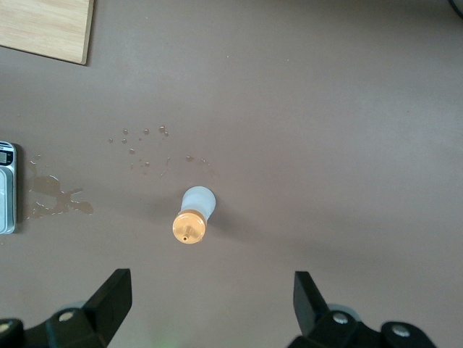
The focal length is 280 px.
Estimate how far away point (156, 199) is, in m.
0.611
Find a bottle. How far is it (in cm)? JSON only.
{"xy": [198, 202], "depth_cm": 51.6}
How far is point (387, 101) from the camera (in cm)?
56.0
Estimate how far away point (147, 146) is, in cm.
59.1
